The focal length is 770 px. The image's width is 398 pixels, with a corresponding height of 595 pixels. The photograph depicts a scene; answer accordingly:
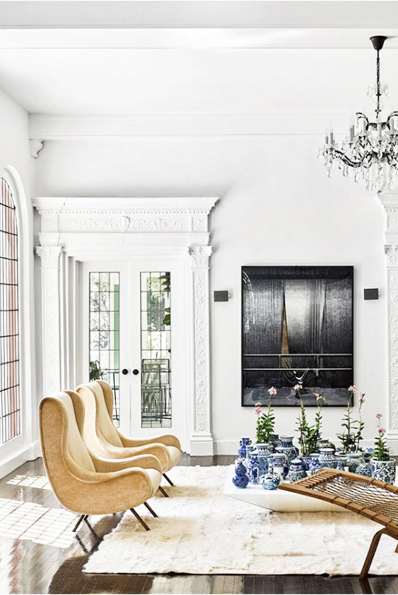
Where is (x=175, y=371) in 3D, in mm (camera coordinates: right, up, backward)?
(-268, -839, -8680)

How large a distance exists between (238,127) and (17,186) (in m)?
2.47

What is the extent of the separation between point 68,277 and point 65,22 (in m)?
4.35

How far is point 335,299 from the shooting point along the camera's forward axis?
8445 mm

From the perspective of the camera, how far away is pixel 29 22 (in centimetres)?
452

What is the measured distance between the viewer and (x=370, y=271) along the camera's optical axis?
8.46m

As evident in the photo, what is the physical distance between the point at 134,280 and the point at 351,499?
4.51m

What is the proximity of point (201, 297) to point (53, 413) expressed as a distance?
3.51 metres

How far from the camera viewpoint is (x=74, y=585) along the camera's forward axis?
433 centimetres

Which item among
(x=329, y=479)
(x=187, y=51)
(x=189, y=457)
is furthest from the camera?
(x=189, y=457)

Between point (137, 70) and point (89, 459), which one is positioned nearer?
point (89, 459)

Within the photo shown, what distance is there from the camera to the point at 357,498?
483 centimetres

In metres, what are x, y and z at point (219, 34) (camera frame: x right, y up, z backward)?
(0.12, 1.58, -4.62)

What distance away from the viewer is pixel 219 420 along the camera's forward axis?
8.47 metres

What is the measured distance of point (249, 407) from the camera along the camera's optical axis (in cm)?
845

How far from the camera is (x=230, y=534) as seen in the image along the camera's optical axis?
524 cm

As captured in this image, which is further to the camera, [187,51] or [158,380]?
[158,380]

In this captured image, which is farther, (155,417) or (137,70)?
(155,417)

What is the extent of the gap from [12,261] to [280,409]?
3.28 meters

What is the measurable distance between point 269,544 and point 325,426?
360 cm

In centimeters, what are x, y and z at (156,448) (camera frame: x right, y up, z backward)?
(-35, -126, -643)

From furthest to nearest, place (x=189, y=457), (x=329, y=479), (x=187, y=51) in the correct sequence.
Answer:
(x=189, y=457)
(x=187, y=51)
(x=329, y=479)

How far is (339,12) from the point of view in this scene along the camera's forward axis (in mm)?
4531
